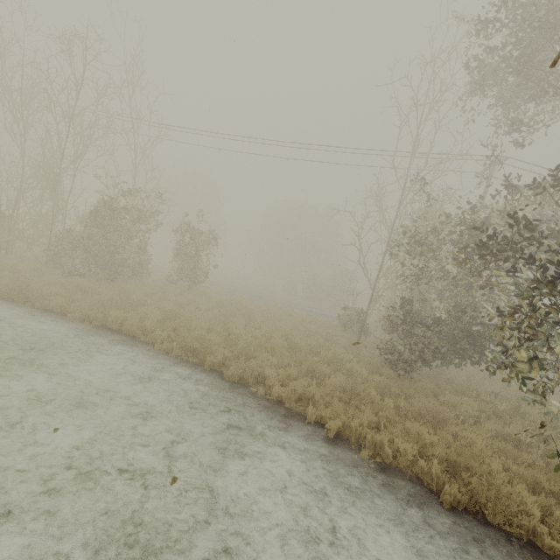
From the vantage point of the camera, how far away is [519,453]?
664 cm

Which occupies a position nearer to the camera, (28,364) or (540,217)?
(28,364)

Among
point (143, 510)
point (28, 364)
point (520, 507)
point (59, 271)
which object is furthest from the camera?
point (59, 271)

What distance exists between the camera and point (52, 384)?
19.6 feet

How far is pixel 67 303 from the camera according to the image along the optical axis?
33.4 feet

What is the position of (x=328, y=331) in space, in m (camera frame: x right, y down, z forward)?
(2.96, 3.12, 17.08)

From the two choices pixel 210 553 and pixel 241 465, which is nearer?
pixel 210 553

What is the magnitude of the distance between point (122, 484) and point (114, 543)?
34.8 inches

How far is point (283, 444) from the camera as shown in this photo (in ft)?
18.5

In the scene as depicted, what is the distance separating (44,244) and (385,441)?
18.1m

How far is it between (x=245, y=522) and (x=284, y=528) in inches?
22.2

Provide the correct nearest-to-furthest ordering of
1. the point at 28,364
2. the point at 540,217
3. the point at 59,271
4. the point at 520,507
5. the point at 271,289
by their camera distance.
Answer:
the point at 520,507
the point at 28,364
the point at 540,217
the point at 59,271
the point at 271,289

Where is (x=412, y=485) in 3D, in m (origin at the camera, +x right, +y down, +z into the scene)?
(2.49, 3.85, 5.26)

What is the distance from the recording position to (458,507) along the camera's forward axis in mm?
4891

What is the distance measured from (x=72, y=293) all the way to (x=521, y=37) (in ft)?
53.9

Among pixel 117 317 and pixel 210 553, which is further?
pixel 117 317

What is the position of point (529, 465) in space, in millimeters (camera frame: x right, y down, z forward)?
(6130, 4541, 6871)

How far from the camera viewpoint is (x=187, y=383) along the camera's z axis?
23.5ft

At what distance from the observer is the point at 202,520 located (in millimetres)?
3840

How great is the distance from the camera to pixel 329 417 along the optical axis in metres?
6.62

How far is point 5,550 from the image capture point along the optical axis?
3.04 m

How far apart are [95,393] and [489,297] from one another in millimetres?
11508

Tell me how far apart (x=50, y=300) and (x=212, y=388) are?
7.92 m
